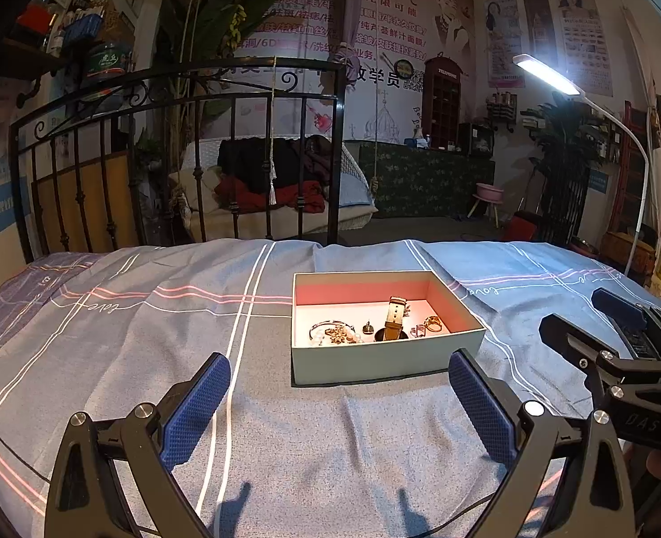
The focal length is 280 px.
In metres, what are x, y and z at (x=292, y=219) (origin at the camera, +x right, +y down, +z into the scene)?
(-0.193, -0.255, 1.386)

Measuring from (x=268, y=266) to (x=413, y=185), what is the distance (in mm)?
2408

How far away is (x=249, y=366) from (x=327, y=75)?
9.131 feet

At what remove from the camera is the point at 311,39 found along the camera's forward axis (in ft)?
6.50

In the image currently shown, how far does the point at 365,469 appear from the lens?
16.0 cm

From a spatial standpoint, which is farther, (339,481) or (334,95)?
(334,95)

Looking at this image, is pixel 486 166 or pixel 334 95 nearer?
pixel 334 95

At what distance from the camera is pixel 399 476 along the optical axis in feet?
0.50

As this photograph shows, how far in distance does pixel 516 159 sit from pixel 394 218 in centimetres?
175.3

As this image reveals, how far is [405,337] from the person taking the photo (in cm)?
30.7

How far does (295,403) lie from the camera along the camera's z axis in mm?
220

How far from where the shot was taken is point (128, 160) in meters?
0.64

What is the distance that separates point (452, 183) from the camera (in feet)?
8.76

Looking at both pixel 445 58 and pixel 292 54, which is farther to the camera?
pixel 445 58

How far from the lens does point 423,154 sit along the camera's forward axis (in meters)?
2.46

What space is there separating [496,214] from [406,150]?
1.25m

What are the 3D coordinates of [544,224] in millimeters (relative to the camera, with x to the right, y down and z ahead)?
(1668, -364, 1653)

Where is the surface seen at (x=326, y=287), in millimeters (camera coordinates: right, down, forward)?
(-5, 24, 368)

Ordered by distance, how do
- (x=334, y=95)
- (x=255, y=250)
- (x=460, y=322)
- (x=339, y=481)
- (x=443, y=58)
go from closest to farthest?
1. (x=339, y=481)
2. (x=460, y=322)
3. (x=255, y=250)
4. (x=334, y=95)
5. (x=443, y=58)

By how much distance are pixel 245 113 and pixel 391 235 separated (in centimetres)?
169.8

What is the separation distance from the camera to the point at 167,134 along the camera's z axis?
5.259ft

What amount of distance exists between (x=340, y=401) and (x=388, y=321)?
9.5 cm

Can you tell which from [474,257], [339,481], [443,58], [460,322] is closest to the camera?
[339,481]
